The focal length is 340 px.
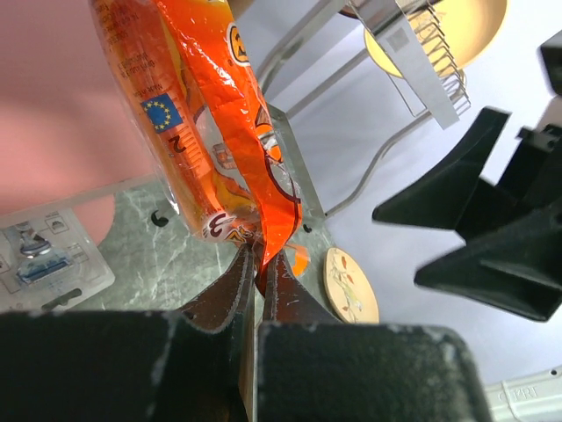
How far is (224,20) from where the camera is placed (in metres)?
0.109

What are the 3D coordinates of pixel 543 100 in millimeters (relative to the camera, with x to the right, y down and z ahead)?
(509, -218, 658)

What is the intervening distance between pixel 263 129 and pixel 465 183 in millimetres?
203

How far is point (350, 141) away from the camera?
0.860 m

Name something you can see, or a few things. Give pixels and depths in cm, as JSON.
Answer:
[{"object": "orange snack packet", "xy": [212, 132], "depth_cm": 11.9}]

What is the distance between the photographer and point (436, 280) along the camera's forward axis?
194mm

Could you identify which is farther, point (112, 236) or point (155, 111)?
point (112, 236)

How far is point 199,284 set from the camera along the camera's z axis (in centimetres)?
46.5

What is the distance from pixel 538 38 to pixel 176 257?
769 millimetres

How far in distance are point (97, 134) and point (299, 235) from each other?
1.853 feet

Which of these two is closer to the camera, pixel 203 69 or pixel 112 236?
pixel 203 69

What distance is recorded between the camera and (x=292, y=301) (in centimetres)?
8.6

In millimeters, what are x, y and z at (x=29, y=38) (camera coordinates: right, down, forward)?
(-147, -103, 200)

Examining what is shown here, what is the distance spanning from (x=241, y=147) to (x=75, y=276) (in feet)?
0.903

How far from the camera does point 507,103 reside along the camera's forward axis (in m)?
0.686

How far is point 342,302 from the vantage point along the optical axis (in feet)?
2.328

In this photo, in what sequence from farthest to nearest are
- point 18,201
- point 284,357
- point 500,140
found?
point 500,140, point 18,201, point 284,357

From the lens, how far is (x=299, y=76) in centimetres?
85.3
